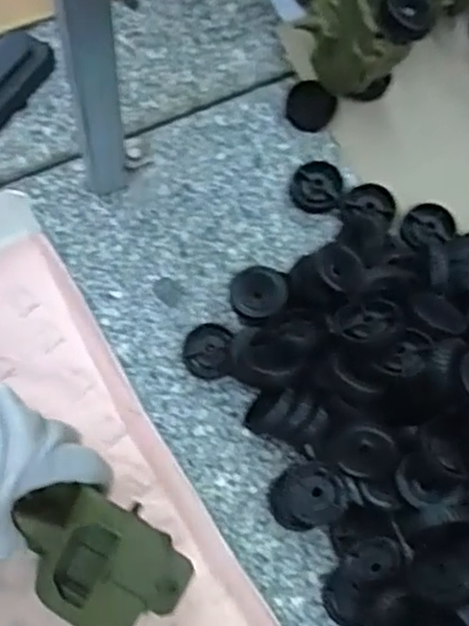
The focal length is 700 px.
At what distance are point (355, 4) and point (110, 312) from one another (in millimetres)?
303

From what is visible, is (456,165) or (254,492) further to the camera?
(456,165)

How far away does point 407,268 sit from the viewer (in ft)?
1.830

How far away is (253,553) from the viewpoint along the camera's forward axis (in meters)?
0.492

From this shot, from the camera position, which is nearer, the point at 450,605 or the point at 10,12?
the point at 450,605

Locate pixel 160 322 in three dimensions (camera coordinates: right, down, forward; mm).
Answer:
(-60, 9, 557)

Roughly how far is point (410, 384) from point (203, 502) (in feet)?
0.546

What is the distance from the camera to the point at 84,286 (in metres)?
0.565

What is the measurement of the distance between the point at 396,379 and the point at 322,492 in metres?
0.094

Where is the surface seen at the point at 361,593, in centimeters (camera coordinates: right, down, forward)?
(8.6, 19.1, 46.7)

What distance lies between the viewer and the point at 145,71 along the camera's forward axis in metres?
0.648

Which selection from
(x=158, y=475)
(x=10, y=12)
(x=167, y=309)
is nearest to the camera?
(x=158, y=475)

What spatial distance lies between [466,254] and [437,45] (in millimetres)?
224

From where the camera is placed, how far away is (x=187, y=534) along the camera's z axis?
48.6 centimetres

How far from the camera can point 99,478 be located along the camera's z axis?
0.419 metres

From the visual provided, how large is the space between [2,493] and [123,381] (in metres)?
0.170

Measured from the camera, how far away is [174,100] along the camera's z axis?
2.103ft

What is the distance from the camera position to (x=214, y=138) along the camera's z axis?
63.5 centimetres

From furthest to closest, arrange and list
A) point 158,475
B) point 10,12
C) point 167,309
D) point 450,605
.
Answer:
point 10,12 → point 167,309 → point 158,475 → point 450,605

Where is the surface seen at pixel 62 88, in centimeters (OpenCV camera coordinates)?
(-15.2, -19.3, 63.0)

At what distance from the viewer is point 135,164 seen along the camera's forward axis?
0.610m

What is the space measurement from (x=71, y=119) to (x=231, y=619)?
42.9 cm
